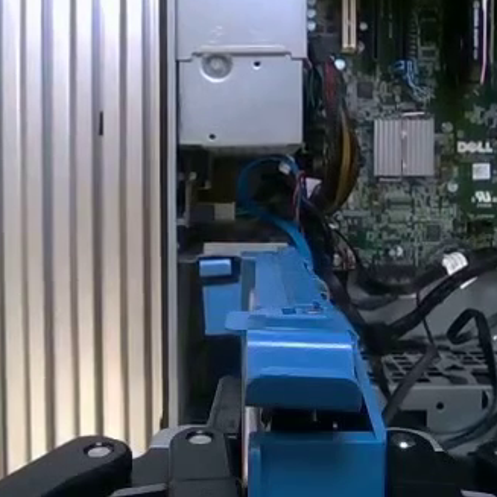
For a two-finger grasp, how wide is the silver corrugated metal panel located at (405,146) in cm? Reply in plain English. A grasp on the silver corrugated metal panel located at (405,146) requires a jaw opening of about 4.4 cm.
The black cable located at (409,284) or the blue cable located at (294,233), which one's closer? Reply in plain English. Between the blue cable located at (294,233) and the black cable located at (409,284), the one more in the foreground is the blue cable.
